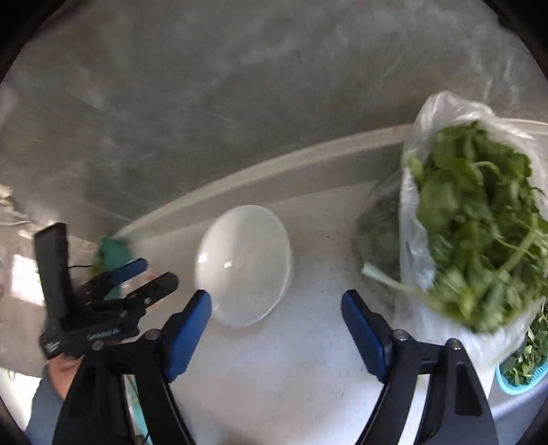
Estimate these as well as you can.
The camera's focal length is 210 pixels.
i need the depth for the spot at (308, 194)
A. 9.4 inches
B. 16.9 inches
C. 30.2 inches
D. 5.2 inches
A
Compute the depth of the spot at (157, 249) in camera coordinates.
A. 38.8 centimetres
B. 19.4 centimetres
A
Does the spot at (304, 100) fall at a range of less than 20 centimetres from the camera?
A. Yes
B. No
A
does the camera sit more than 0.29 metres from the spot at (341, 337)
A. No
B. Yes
A
